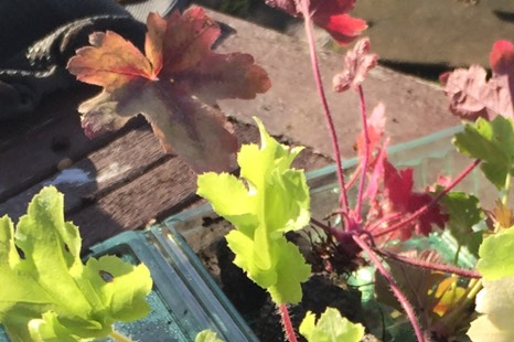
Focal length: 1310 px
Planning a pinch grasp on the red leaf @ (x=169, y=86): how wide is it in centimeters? To grasp the red leaf @ (x=169, y=86), the gripper must open about 6.2 centimetres.
